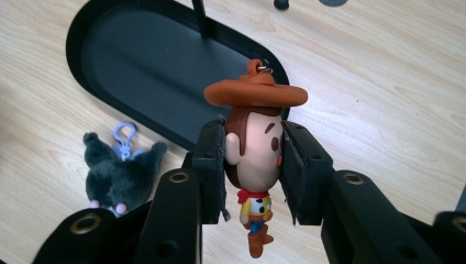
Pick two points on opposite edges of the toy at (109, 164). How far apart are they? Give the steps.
True size ≈ 8.3 cm
Opposite edges: (84, 155), (153, 180)
Size in pixels = √((153 - 84)² + (180 - 155)²) = 73 px
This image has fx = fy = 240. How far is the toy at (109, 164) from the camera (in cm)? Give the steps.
Distance from the camera = focal length × true size / size in pixels = 240 × 8.3 / 73 = 27.3 cm
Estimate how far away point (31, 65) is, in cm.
32.8
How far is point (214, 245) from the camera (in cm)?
28.7
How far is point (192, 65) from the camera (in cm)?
31.7
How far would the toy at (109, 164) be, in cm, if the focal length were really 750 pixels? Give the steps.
Distance from the camera = focal length × true size / size in pixels = 750 × 8.3 / 73 = 85.3 cm
